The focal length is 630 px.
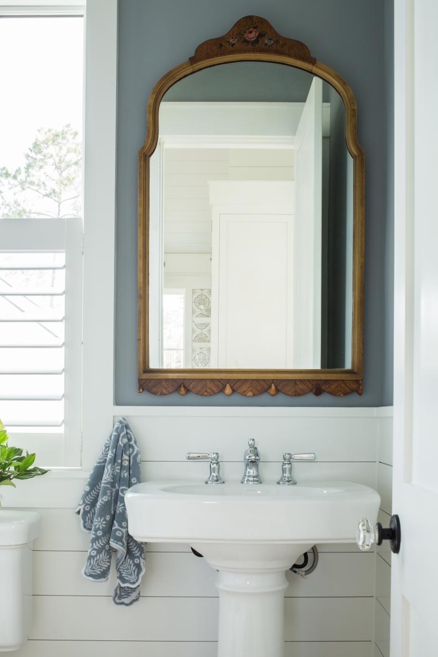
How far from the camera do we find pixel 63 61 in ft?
7.22

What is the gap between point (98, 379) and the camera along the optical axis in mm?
1997

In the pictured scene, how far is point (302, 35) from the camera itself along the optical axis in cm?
205

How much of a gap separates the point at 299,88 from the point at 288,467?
1204 mm

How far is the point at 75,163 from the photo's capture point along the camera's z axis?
2158mm

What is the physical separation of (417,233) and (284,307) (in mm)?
1099

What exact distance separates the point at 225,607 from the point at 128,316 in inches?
35.9

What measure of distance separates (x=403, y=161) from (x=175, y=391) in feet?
4.01

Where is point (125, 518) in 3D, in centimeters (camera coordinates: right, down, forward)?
(-28, 56, 185)

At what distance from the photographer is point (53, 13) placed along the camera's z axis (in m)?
2.18

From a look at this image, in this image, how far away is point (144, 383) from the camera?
1.98 meters

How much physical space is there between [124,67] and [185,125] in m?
0.29

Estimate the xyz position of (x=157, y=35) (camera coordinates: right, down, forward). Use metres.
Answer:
(-0.20, -0.96, 2.06)

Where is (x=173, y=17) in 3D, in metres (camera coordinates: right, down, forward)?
(-0.15, -1.02, 2.06)

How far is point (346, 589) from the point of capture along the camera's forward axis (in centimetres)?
196

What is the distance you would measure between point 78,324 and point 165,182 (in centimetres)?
54

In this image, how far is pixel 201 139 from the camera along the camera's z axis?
2014 mm

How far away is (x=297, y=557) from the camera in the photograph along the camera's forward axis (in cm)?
166
